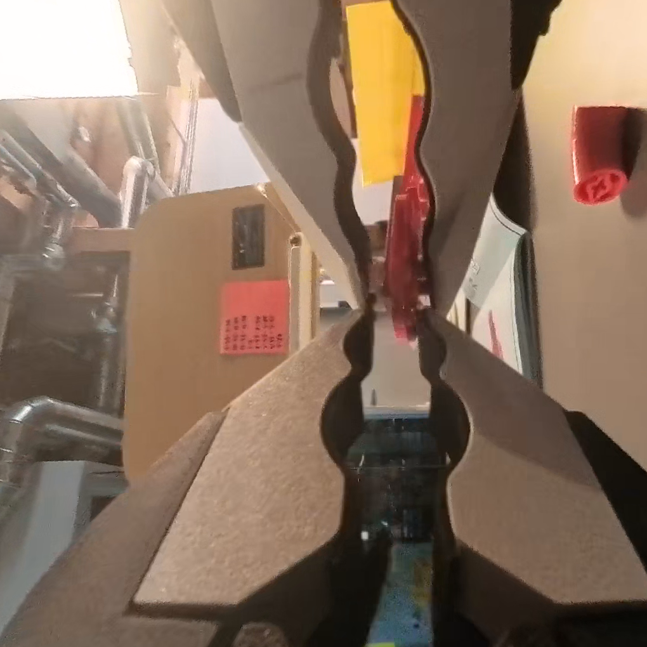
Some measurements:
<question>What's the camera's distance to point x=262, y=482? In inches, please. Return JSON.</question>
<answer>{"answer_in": 3.2}</answer>
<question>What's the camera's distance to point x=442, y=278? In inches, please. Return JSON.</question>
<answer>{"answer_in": 5.5}</answer>
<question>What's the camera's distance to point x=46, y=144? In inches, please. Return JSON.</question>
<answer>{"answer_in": 124.9}</answer>
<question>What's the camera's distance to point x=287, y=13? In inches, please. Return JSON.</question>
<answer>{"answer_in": 4.8}</answer>
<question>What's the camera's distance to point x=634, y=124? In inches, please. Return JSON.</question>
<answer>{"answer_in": 5.6}</answer>
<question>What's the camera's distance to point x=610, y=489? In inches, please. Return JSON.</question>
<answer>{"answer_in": 2.8}</answer>
